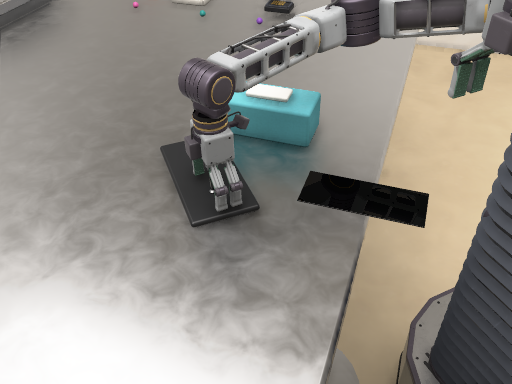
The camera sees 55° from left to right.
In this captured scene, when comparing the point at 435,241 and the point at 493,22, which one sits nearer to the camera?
the point at 493,22

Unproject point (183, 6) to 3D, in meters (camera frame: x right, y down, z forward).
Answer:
(-0.273, -0.698, 1.833)

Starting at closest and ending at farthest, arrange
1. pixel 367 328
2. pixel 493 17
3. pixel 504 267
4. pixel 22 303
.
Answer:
pixel 493 17 → pixel 22 303 → pixel 504 267 → pixel 367 328

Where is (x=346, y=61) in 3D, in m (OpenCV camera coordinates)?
(0.268, -0.387, 1.445)

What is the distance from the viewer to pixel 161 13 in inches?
70.17

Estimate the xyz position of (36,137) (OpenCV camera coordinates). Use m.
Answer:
(-0.526, -0.131, 1.169)

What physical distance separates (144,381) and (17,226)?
43.8 centimetres

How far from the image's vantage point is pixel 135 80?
1.383m

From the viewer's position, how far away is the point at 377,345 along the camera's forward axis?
1674 mm

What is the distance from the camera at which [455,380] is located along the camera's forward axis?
4.033 ft

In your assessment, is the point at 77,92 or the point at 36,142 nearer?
the point at 36,142

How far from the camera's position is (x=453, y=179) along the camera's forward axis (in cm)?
235.3

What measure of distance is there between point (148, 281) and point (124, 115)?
1.841ft

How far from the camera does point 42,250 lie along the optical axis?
88.3 centimetres

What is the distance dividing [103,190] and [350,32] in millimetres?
603

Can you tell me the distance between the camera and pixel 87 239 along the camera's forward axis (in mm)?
901

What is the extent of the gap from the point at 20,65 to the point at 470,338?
4.762ft

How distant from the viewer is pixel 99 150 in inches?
44.13

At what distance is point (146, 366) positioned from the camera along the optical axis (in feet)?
2.303

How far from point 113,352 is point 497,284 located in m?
0.763

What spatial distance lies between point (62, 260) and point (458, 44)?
3352 mm

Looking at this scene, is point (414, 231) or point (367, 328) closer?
point (367, 328)

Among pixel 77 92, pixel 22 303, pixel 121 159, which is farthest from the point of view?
pixel 77 92
